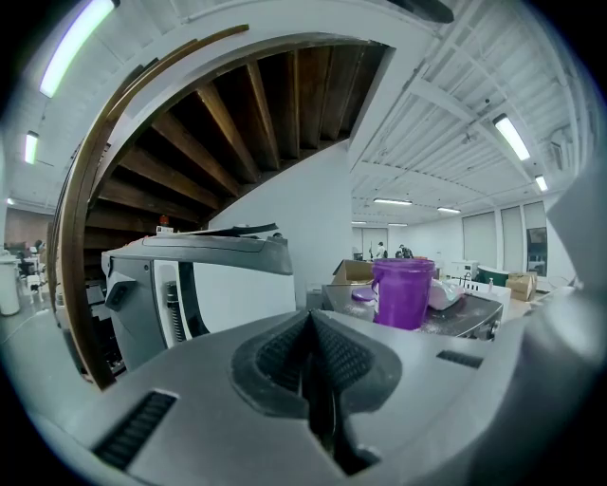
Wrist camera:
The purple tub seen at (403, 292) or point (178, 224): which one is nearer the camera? purple tub seen at (403, 292)
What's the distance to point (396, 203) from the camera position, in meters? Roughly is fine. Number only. 3.4
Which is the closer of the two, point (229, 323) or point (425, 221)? point (229, 323)
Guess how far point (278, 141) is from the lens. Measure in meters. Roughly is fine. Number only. 1.2
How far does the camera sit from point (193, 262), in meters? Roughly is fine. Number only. 0.3
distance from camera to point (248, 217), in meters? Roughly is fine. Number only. 1.5
